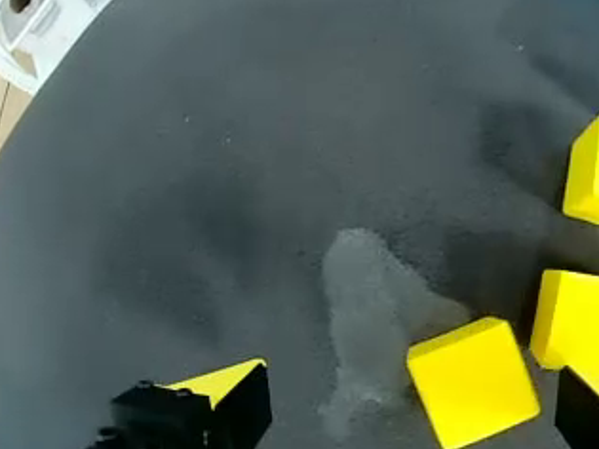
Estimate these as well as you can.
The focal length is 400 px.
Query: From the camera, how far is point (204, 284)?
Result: It's roughly 15.7 cm from the lens.
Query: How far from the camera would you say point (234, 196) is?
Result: That's 15.9 cm.
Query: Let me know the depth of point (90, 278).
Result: I'd estimate 17.6 cm.
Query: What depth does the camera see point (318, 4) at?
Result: The depth is 16.7 cm.
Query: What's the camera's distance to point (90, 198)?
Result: 18.4 cm or so.
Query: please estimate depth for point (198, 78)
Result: 17.7 cm or so.
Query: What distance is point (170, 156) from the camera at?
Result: Roughly 17.3 cm.
